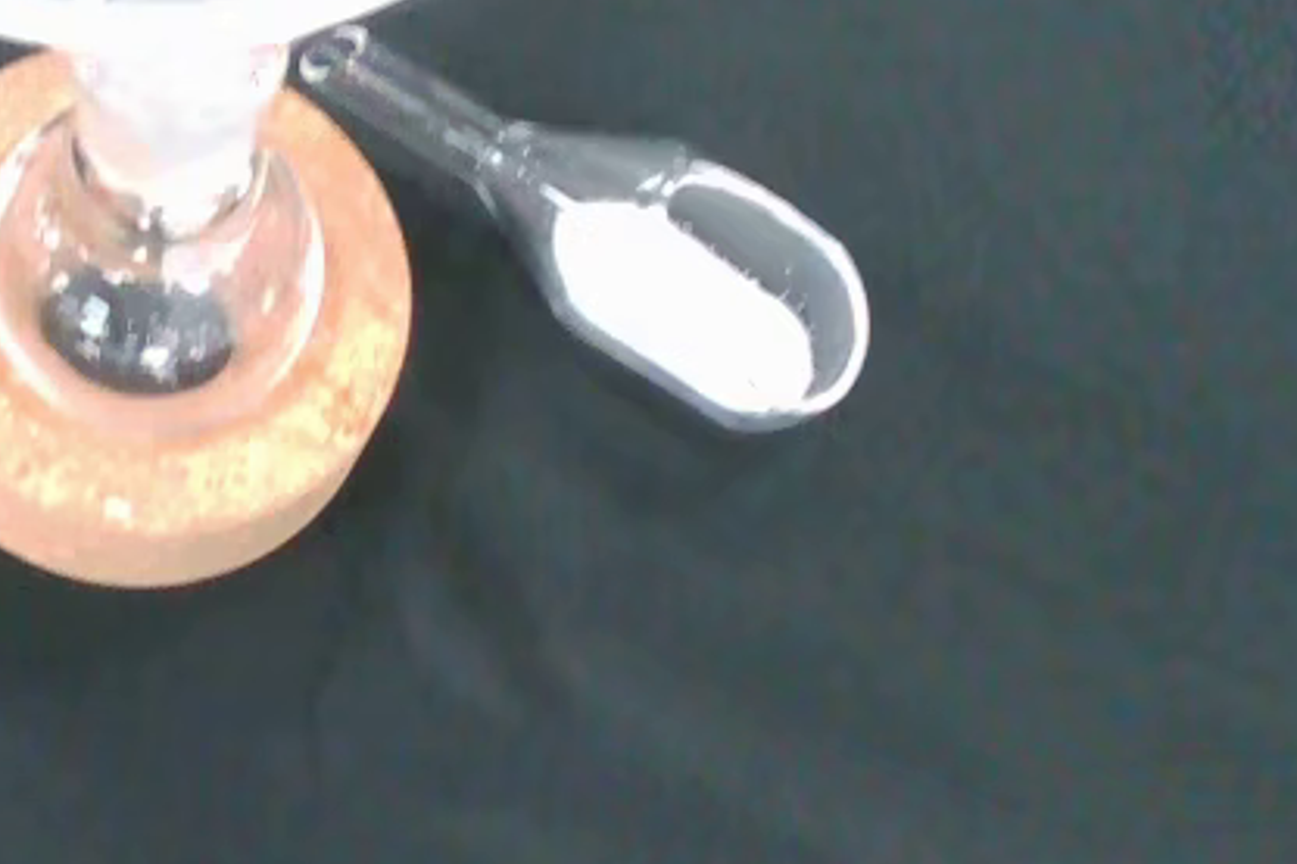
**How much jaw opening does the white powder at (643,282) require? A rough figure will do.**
~1 inch

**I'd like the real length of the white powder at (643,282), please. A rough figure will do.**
~2 inches

